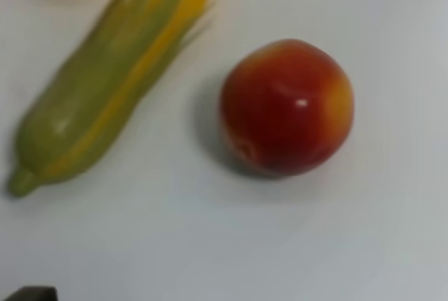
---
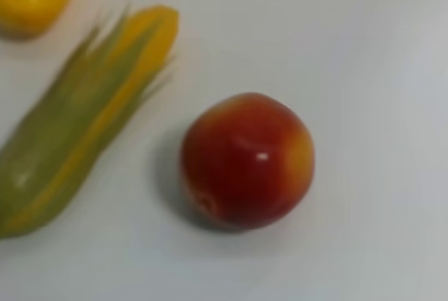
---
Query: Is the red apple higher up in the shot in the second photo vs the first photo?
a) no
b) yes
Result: a
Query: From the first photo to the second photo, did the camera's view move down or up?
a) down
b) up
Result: b
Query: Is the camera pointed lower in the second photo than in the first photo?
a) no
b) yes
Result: a
